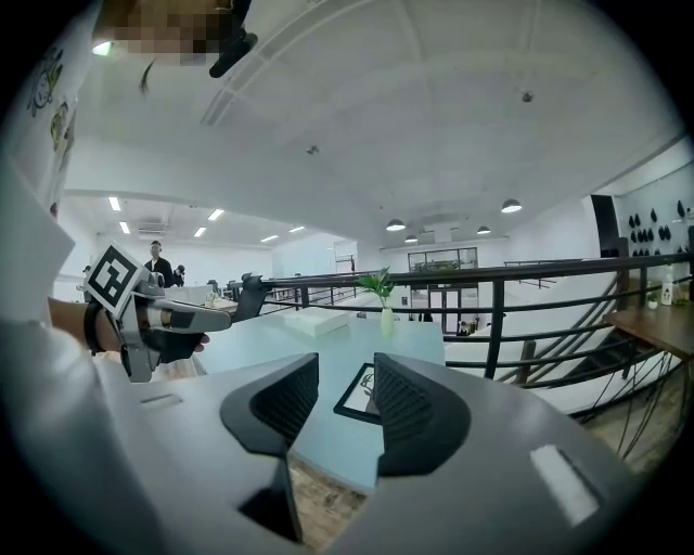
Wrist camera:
1. I'm wondering how far the spot at pixel x=384, y=151 is from the spot at pixel x=477, y=275. (Unit: centimetres) Round it.
The direct distance between the spot at pixel x=477, y=275 and the spot at pixel x=384, y=151 works out to 325cm.
2. Q: distance between the spot at pixel x=226, y=167 and the spot at pixel x=246, y=372 in centimetres? Round it.
The distance from the spot at pixel x=226, y=167 to the spot at pixel x=246, y=372 is 281cm.
3. In terms of distance from the camera, by what margin does the spot at pixel x=362, y=144 exceed the spot at pixel x=258, y=176 in centimetres? Round it.
The depth offset of the spot at pixel x=362, y=144 relative to the spot at pixel x=258, y=176 is 47cm.
4. So which is further, the spot at pixel x=244, y=176 or the spot at pixel x=384, y=151?
From the camera's viewpoint, the farther of the spot at pixel x=244, y=176 and the spot at pixel x=384, y=151 is the spot at pixel x=384, y=151.
5. From the camera, how far is the spot at pixel x=226, y=167 in centimetres? Round it.
From the viewpoint of this photo, the spot at pixel x=226, y=167 is 175cm away.
6. I'd like to know which is nearer the camera: the spot at pixel x=477, y=275 or the spot at pixel x=246, y=372.
Of the spot at pixel x=477, y=275 and the spot at pixel x=246, y=372, the lower depth value goes to the spot at pixel x=246, y=372.
